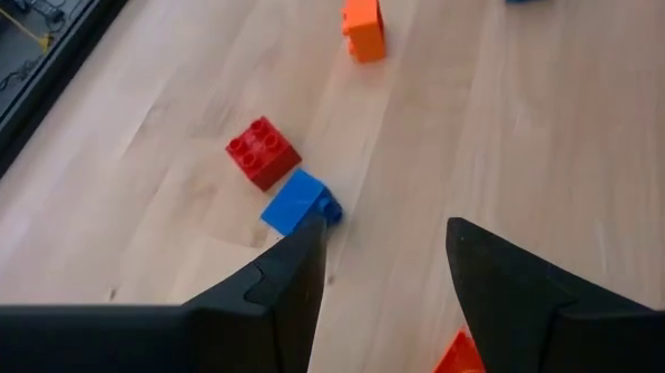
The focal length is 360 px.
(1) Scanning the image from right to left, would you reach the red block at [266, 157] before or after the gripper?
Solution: After
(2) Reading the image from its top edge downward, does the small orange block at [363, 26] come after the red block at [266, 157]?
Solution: No
